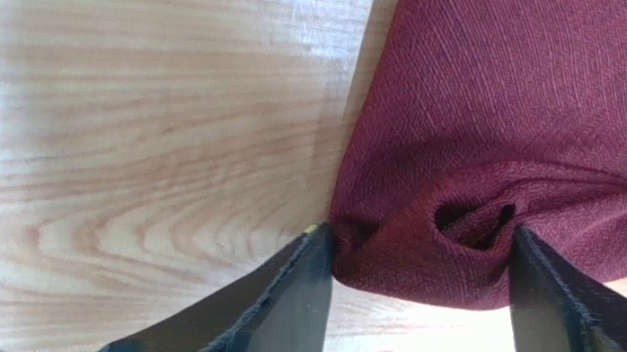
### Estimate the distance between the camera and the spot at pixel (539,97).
15.4 cm

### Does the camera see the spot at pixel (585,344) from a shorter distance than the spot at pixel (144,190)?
yes

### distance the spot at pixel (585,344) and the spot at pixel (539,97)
9.6 cm

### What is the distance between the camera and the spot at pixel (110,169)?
13.3 cm

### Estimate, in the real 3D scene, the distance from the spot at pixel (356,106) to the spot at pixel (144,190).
5.2 cm

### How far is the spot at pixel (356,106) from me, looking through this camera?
14.5 cm

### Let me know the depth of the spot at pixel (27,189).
12.9 cm

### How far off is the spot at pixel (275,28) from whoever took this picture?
13.1 cm

